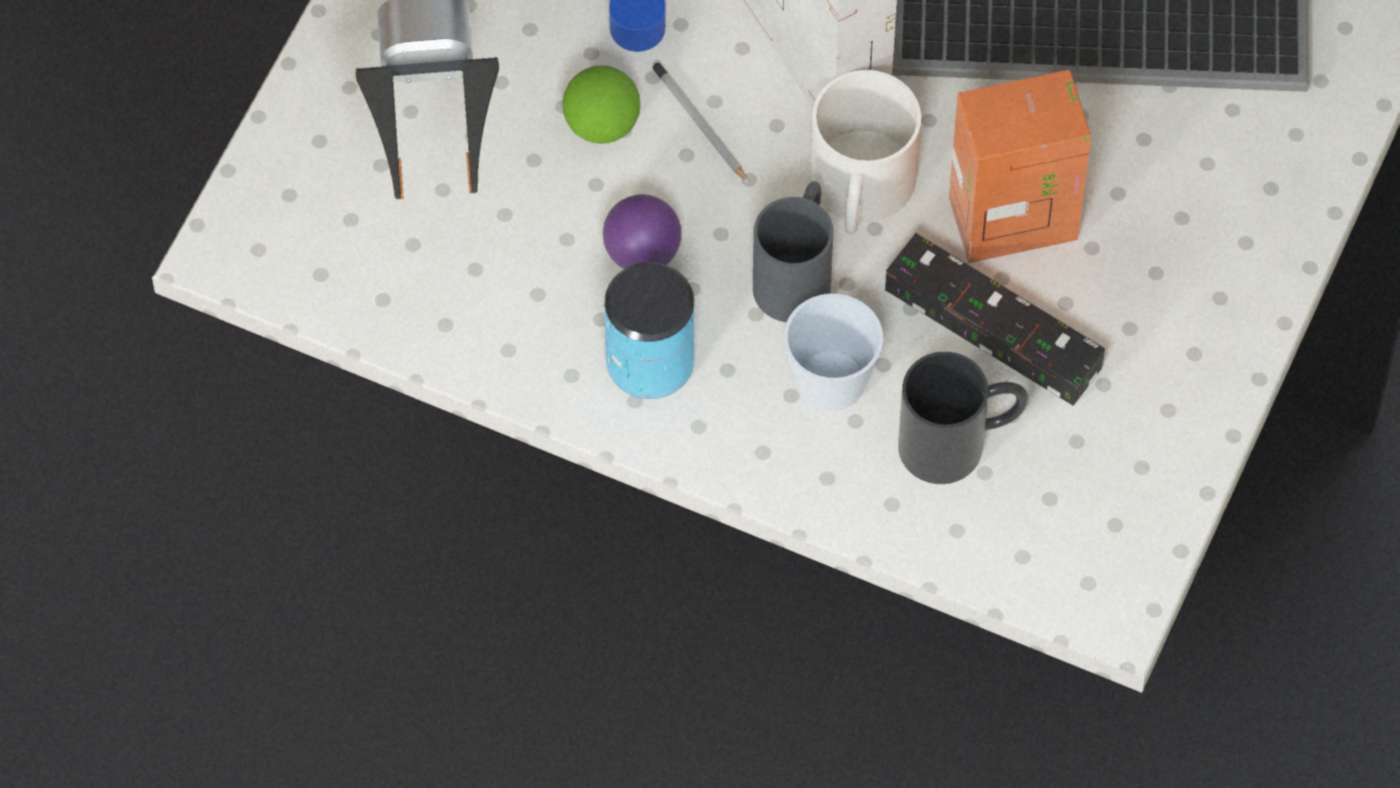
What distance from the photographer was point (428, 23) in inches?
175.99

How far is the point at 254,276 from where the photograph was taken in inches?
179.10

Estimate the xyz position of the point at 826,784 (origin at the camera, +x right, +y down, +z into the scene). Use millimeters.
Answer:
(126, 388, 5361)

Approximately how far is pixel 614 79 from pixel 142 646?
1122 mm

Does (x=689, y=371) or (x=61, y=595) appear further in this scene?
(x=61, y=595)

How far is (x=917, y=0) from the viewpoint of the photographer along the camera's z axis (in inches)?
183.29

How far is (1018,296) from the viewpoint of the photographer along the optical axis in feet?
14.759

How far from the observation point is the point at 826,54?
4.518 metres

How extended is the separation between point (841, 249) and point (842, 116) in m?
0.115

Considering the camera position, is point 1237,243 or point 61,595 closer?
point 1237,243

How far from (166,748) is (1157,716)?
0.989m

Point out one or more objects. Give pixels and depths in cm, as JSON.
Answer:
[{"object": "can", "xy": [649, 330], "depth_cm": 440.1}, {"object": "mug", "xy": [792, 253], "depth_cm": 455.2}]

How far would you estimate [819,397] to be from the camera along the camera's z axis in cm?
446.2

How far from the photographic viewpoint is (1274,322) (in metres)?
4.530

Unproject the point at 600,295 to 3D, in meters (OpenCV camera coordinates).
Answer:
(-0.084, -0.083, 4.541)

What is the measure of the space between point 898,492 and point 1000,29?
0.446 m

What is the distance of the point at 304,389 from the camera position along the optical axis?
5.565 meters
